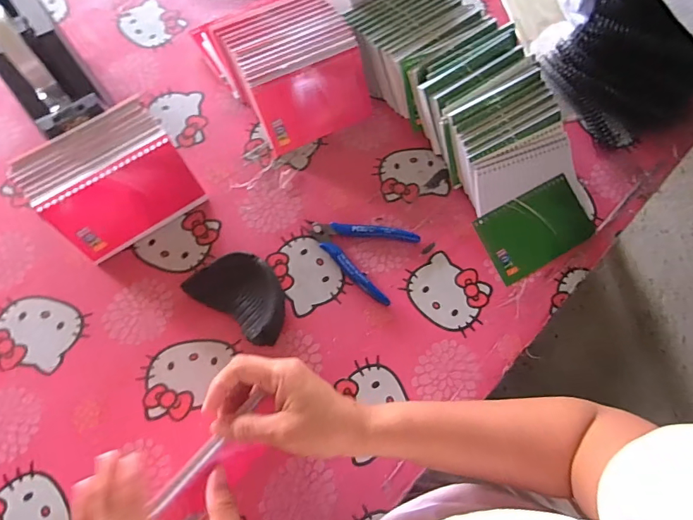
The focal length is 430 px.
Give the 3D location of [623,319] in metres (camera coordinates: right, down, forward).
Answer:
(0.863, 0.186, 1.290)

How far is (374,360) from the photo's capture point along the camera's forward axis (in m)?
0.422

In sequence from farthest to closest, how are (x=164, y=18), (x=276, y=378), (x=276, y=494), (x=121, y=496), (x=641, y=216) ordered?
(x=641, y=216)
(x=164, y=18)
(x=276, y=494)
(x=276, y=378)
(x=121, y=496)

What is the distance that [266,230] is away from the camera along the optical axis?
1.539ft

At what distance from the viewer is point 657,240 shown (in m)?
1.364

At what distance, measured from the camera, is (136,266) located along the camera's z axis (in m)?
0.453

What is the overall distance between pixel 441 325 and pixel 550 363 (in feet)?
3.456

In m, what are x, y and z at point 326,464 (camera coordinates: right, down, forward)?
(-0.017, 0.184, 0.387)

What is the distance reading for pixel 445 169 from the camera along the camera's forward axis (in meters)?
0.494

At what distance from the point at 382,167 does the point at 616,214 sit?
0.907 ft

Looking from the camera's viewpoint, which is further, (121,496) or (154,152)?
(154,152)

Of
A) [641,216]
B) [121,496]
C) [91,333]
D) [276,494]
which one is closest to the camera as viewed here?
[121,496]

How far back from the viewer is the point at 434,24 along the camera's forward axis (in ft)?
1.635

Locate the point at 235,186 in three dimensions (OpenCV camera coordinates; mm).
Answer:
(-124, -82, 489)

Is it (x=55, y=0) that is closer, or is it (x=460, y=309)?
(x=460, y=309)

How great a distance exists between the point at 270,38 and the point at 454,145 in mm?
236

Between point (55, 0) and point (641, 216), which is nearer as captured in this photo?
point (55, 0)

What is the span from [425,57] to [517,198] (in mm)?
188

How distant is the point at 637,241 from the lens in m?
1.365

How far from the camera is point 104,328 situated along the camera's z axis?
432 mm

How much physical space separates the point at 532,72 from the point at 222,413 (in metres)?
0.470

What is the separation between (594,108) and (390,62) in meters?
0.261

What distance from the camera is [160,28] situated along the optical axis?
0.571 m
